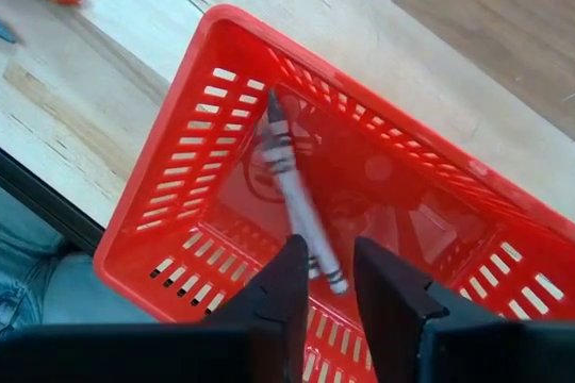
(1) Is the part of the red tray at <185, 186> lost if only the right half of the frame is kept?
Solution: yes
(2) To slide the red tray at <185, 186> to the nearest side edge of the photo, which way should it move, right or left?
Solution: left
